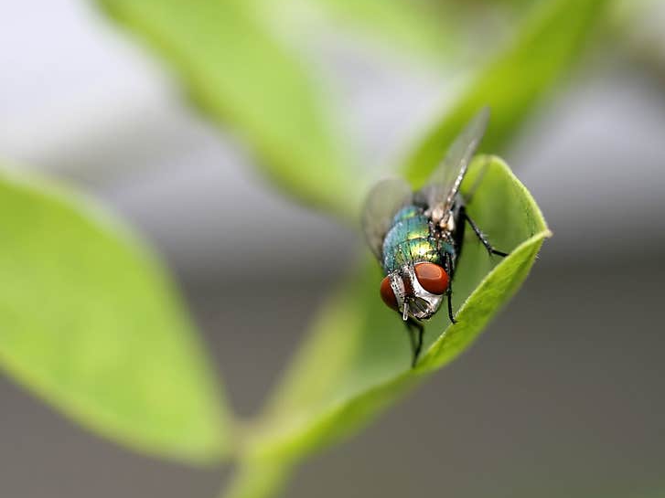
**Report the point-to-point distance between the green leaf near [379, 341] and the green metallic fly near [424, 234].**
0.5 centimetres

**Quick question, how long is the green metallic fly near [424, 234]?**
1.0 centimetres

